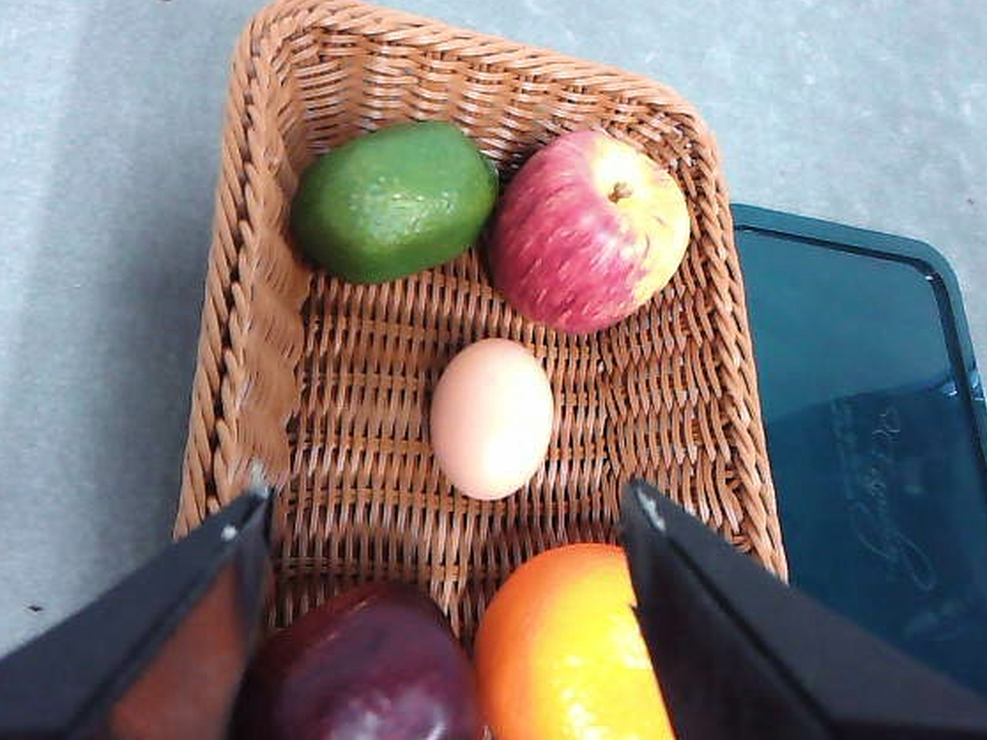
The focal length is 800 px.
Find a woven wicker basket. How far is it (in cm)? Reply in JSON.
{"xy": [317, 367], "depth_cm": 29.9}
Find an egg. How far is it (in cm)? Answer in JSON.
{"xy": [494, 408], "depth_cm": 27.7}
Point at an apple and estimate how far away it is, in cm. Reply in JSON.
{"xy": [588, 239], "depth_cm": 28.0}
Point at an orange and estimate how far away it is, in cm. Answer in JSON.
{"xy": [565, 670], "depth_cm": 23.4}
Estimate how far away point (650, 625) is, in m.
0.112
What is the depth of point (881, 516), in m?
0.376
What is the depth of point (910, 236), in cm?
46.0
